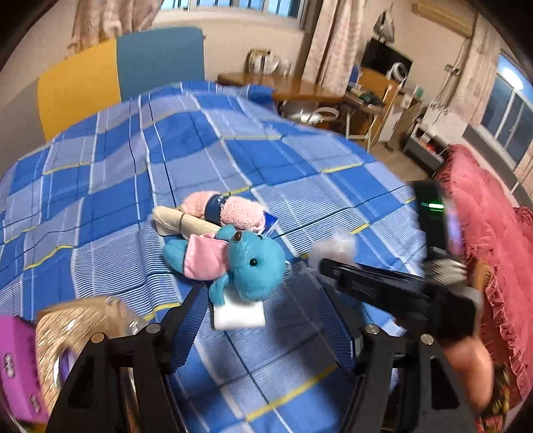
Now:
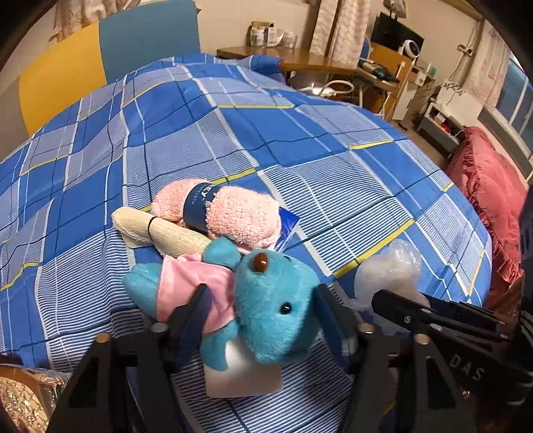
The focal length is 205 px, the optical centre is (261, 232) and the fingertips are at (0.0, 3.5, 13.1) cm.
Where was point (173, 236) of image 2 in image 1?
[199, 225]
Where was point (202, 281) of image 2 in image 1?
[211, 249]
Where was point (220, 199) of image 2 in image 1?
[229, 203]
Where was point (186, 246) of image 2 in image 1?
[207, 231]
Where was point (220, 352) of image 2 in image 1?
[220, 293]
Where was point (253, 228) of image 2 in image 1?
[248, 219]
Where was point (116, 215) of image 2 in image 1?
[156, 210]
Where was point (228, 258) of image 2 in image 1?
[229, 235]
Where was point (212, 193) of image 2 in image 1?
[224, 199]
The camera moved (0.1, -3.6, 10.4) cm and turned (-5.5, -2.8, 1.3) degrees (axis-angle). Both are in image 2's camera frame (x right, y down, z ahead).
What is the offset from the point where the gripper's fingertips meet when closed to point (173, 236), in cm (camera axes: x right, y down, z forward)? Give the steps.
Match in image 1: (199, 225)
Lens distortion: small
With the camera's turn undone = (199, 225) rotated by (5.5, 2.8, -1.3) degrees = (209, 207)
Shift in x = 209 - 173 = 36 px
Pixels from centre = 209 - 261 = -52 px
Depth = (focal length * move right - pixels from centre * move ahead) / shift = (205 * 0.1 - (-52) * 10.4) / 36 = (20.5 - (-540.8)) / 36 = 561.3 / 36 = 15.6 cm
Right of the camera ~ -7.2 cm
Down from the camera ~ 0.3 cm
Offset = (right, down, depth) - fingertips = (-7.2, 0.3, 15.6) - (0.0, 3.5, 13.1) = (-7.2, -3.2, 2.5) cm
Between the fingers? no
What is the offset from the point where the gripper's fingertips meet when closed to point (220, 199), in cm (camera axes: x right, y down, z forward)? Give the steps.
Match in image 1: (229, 203)
Lens distortion: small
With the camera's turn undone = (229, 203) rotated by (5.5, 2.8, -1.3) degrees = (238, 183)
Shift in x = 238 - 220 = 18 px
Pixels from centre = 238 - 261 = -23 px
Depth = (focal length * move right - pixels from centre * move ahead) / shift = (205 * 0.1 - (-23) * 10.4) / 18 = (20.5 - (-239.2)) / 18 = 259.7 / 18 = 14.4 cm
Right of the camera = (x - centre x) * depth / focal length = (220 - 261) * 14.4 / 205 = -2.9 cm
Down from the camera = (y - centre y) * depth / focal length = (199 - 232) * 14.4 / 205 = -2.3 cm
Offset = (right, down, depth) - fingertips = (-2.9, -2.3, 14.4) - (0.0, 3.5, 13.1) = (-2.9, -5.8, 1.3) cm
Between the fingers? no
